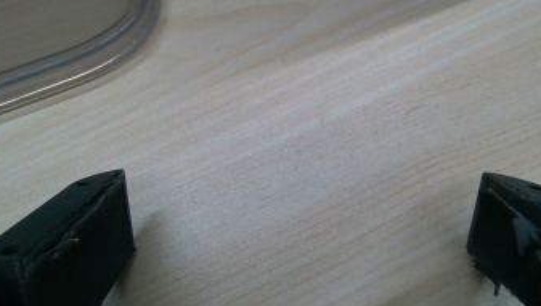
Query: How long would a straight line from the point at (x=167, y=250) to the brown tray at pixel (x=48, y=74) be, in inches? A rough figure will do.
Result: Approximately 3 in.
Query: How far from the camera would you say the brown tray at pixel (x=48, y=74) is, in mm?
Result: It's 122 mm away.
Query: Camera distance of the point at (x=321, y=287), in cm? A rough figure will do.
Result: Estimated at 9 cm.
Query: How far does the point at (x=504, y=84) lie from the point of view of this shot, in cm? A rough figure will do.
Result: The point at (x=504, y=84) sits about 12 cm away.
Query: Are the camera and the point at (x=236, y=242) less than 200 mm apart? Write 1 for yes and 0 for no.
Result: 1
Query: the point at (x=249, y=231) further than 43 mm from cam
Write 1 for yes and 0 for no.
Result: 1
